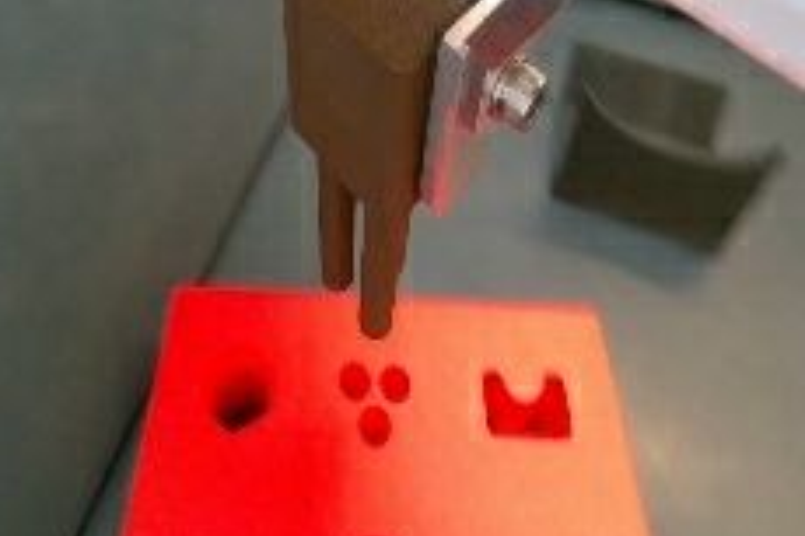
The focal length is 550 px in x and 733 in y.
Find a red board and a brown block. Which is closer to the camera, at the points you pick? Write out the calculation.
Red board: at (470, 460), depth ≈ 25.4 cm
Brown block: at (369, 5), depth ≈ 11.4 cm
Comparison: 11.4 < 25.4
Closer: brown block
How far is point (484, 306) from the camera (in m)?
0.297
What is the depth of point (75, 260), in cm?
29.4
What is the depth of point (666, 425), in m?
0.321
